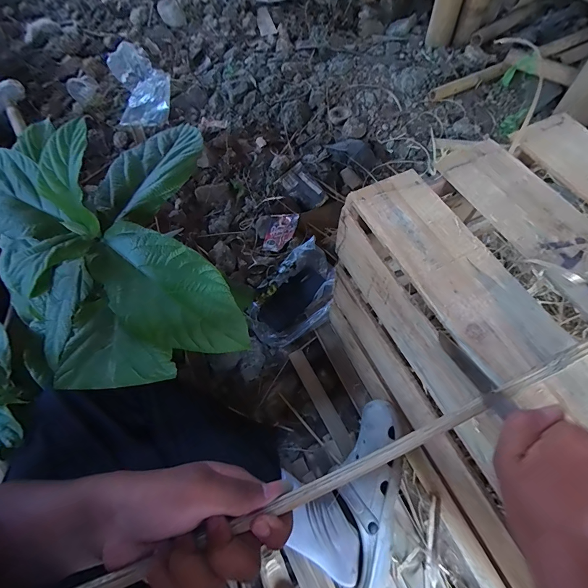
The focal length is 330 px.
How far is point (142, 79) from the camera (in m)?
1.04
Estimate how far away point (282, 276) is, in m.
0.69
